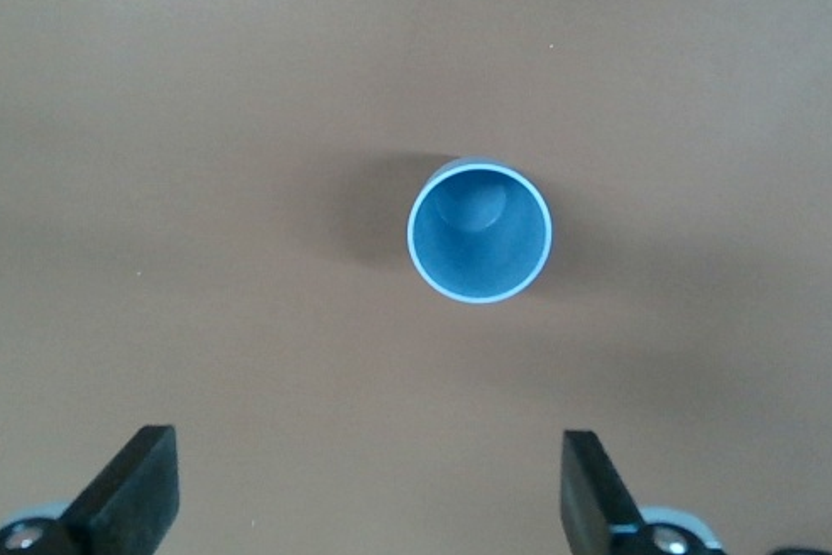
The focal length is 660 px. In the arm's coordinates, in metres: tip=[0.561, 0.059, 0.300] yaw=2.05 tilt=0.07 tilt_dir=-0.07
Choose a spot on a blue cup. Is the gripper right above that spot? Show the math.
Blue cup: pixel (479, 229)
Spot straight below the gripper: (409, 249)
Error right in the image ~ 0.045 m
Error up in the image ~ -0.011 m (measured parallel to the ground, though from here the point appears above the landing spot)
Image right, in the arm's axes = (cos(yaw), sin(yaw)) = (cos(2.05), sin(2.05)) = (-0.461, 0.887)
Image up, in the arm's axes = (-sin(yaw), cos(yaw)) = (-0.887, -0.461)
Move = error right * image right + error up * image up = 0.045 * (-0.461, 0.887) + (-0.011) * (-0.887, -0.461) = (-0.011, 0.045) m
New position = tip + move = (0.561, 0.059) + (-0.011, 0.045) = (0.550, 0.104) m
Length of the move = sqrt((-0.011)**2 + 0.045**2) = 0.046 m
Lined up (within 0.02 m)? 0.046 >= 0.02, so no
